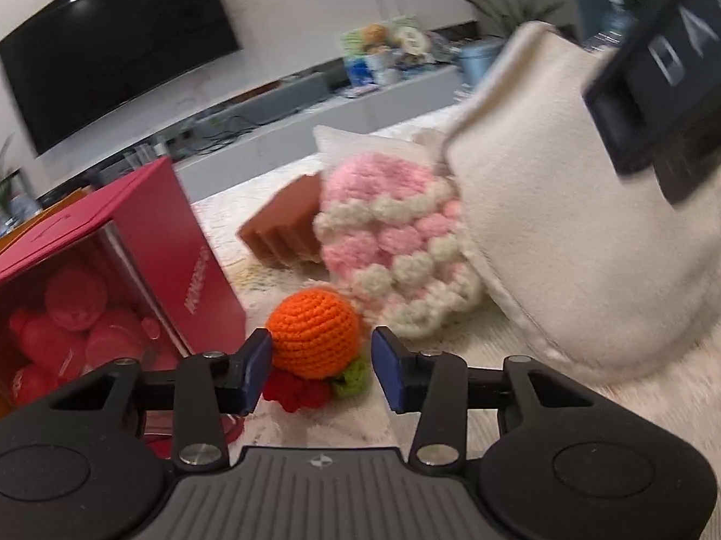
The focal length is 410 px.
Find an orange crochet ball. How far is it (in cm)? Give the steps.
Pixel: (313, 327)
Edges: (306, 289), (323, 378)
Size in pixels = sqrt((323 - 306)^2 + (378 - 289)^2) = 91 px
True size: about 3.5 cm
Depth = focal length * true size / size in pixels = 410 * 3.5 / 91 = 15.8 cm
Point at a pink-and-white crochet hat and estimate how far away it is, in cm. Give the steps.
Pixel: (386, 222)
Edges: (325, 263), (455, 228)
Size in pixels = sqrt((455 - 325)^2 + (263 - 228)^2) = 135 px
True size: about 6.4 cm
Depth = focal length * true size / size in pixels = 410 * 6.4 / 135 = 19.4 cm
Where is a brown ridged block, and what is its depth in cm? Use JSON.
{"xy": [280, 237], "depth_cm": 25.9}
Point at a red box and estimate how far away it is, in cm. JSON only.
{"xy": [121, 273], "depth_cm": 13.2}
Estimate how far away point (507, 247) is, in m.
0.163
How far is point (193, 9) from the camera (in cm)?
147.8
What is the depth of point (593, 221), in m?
0.138
